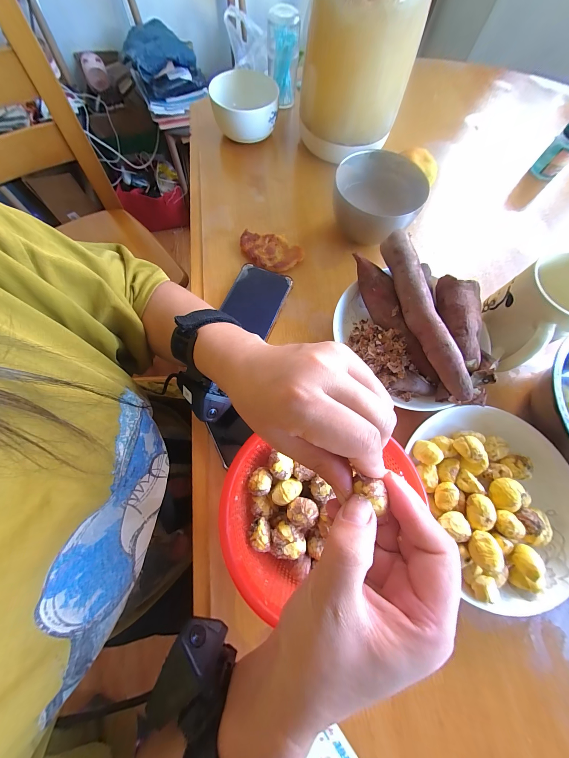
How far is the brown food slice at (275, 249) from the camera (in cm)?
35.6
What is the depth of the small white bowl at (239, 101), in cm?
41.6
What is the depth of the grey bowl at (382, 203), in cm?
35.1
